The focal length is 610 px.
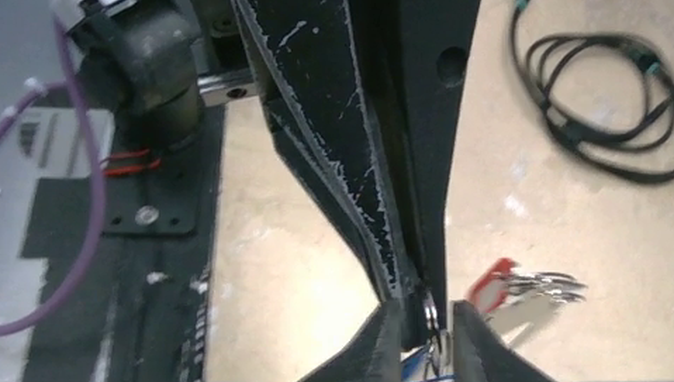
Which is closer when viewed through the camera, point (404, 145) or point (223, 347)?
point (404, 145)

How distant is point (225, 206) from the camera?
50.5 centimetres

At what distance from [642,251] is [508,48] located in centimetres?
24.5

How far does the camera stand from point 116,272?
46.7 centimetres

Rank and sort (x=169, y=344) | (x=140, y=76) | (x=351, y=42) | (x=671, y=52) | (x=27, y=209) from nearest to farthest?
(x=351, y=42) → (x=140, y=76) → (x=169, y=344) → (x=27, y=209) → (x=671, y=52)

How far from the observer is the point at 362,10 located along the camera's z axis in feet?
0.41

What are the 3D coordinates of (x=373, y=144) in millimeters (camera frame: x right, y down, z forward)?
(9, -11, 141)

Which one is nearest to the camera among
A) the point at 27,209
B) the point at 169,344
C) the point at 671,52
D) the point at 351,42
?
the point at 351,42

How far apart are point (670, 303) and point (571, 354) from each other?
0.11 metres

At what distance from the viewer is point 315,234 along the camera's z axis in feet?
1.63

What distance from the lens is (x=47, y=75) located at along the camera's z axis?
1.787 ft

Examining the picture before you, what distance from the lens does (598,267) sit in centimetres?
49.7

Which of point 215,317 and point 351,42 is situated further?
point 215,317

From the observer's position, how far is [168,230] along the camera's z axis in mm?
481

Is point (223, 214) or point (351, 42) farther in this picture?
point (223, 214)

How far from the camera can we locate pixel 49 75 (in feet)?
1.79

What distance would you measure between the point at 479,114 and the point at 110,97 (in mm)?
315

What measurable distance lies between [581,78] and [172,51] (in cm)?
40.4

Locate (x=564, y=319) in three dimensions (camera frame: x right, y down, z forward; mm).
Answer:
(184, 104, 473)

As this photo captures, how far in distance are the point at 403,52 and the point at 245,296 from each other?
0.37 m

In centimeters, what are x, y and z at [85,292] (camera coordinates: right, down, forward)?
(-17.3, 7.1, 45.9)

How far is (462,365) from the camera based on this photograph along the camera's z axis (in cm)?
9.7

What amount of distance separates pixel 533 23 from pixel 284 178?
0.33 m
